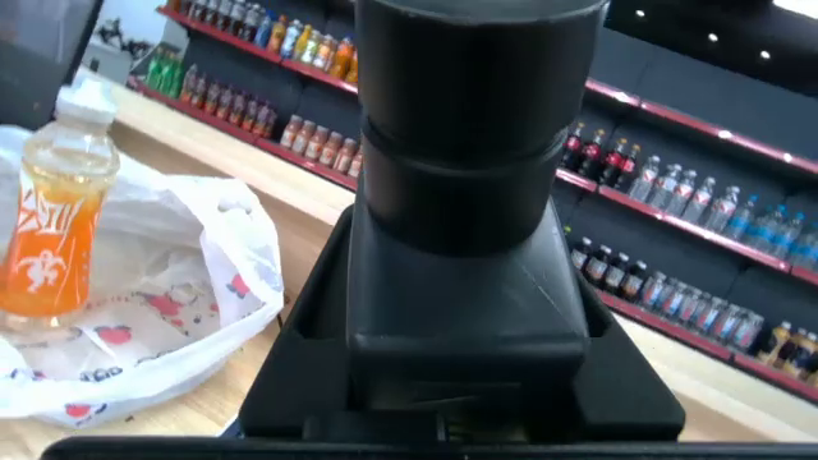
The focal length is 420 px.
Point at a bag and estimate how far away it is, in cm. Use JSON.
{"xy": [185, 261], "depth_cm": 55.9}
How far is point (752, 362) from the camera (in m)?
1.567
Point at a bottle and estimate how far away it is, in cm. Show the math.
Location: (69, 166)
Edges: (39, 327), (86, 78)
Size in pixels = sqrt((86 - 39)**2 + (327 - 78)**2) = 253 px
Real size ~ 22.8 cm
Depth = focal length * real size / size in pixels = 420 * 22.8 / 253 = 37.8 cm
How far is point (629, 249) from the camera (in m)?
1.865
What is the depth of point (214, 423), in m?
0.370
